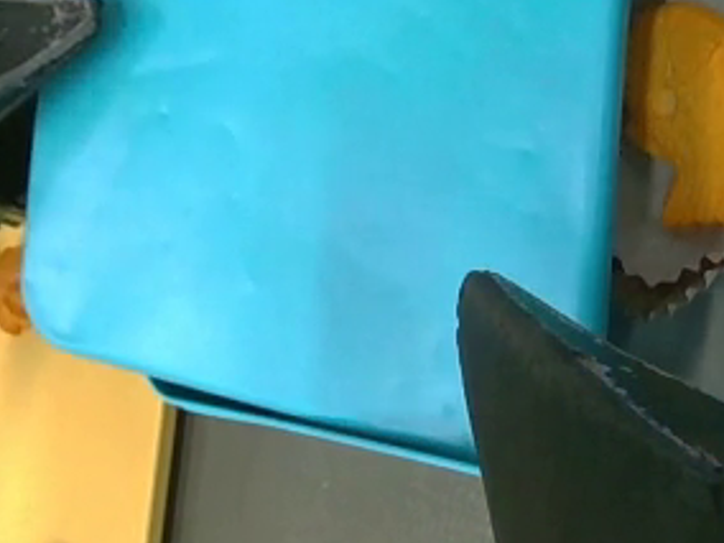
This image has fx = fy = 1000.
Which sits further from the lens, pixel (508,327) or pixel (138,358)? Pixel (138,358)
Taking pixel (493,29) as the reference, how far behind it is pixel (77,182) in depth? About 7.4 cm
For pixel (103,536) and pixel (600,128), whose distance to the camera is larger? Pixel (103,536)
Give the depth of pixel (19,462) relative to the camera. About 44.8 cm
